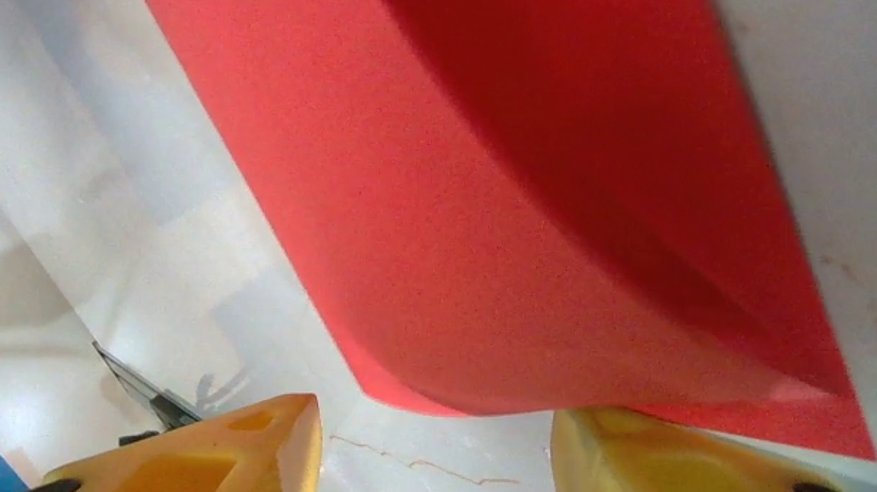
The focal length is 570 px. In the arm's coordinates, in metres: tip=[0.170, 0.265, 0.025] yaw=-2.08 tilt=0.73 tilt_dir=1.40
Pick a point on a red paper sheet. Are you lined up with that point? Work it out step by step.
Red paper sheet: at (468, 87)
Spot straight below the gripper: (490, 365)
Error right in the image ≈ -0.007 m
Error up in the image ≈ 0.053 m
Image right, in the arm's axes = (cos(yaw), sin(yaw)) = (cos(-2.08), sin(-2.08)) = (-0.487, -0.873)
Image up, in the arm's axes = (-sin(yaw), cos(yaw)) = (0.873, -0.487)
Move = error right · image right + error up · image up = -0.007 · (-0.487, -0.873) + 0.053 · (0.873, -0.487) = (0.050, -0.020) m
New position = tip + move = (0.170, 0.265) + (0.050, -0.020) = (0.220, 0.245) m
Distance to move = √(0.050² + (-0.020)²) = 0.054 m
Lined up (within 0.02 m)? 0.054 ≥ 0.02, so no
